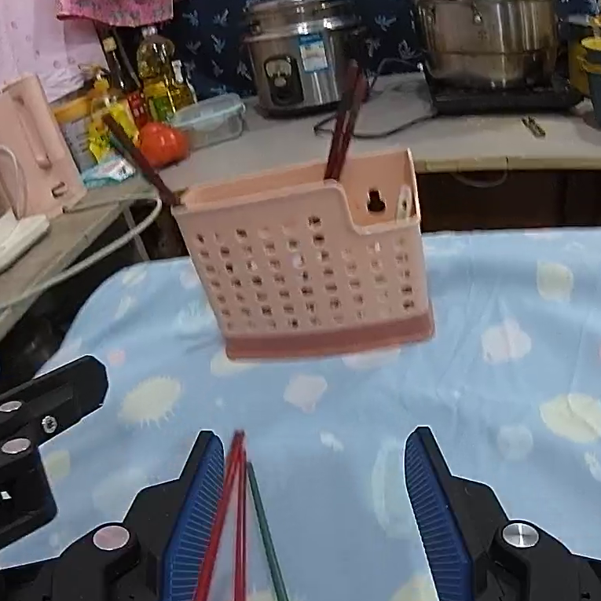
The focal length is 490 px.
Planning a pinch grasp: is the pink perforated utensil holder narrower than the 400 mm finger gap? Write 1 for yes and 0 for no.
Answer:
1
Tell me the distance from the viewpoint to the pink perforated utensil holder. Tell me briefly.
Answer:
Its depth is about 365 mm.
